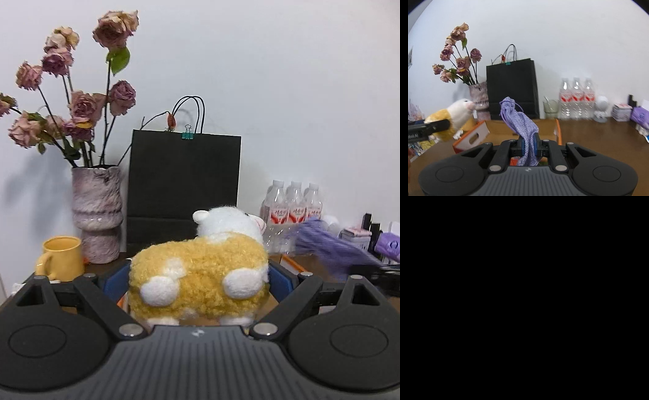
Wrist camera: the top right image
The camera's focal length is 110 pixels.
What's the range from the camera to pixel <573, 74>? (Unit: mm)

536 millimetres

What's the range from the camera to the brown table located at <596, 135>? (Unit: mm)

392 millimetres

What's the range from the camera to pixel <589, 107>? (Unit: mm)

523 millimetres

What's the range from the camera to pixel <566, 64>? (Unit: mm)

530 millimetres

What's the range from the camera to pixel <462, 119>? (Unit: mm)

195 millimetres

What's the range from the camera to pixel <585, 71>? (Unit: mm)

515 millimetres

